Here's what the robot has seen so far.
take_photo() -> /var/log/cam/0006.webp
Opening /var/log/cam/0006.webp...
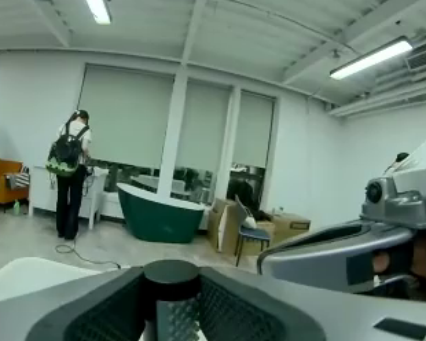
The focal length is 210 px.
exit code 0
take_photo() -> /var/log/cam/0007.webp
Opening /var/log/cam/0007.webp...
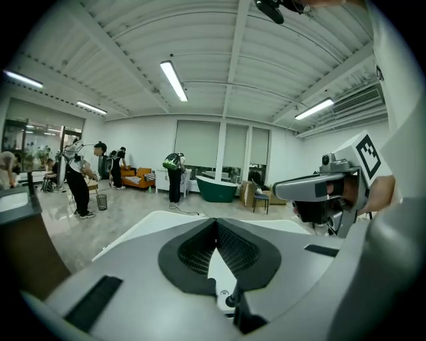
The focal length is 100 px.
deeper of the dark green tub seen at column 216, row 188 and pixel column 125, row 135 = pixel column 125, row 135
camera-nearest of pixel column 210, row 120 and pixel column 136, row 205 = pixel column 136, row 205
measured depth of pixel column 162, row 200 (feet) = 7.7
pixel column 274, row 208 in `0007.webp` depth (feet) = 8.3
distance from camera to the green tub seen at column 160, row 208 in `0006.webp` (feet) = 7.9
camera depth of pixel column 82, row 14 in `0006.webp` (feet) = 6.4
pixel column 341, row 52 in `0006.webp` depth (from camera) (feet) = 7.8
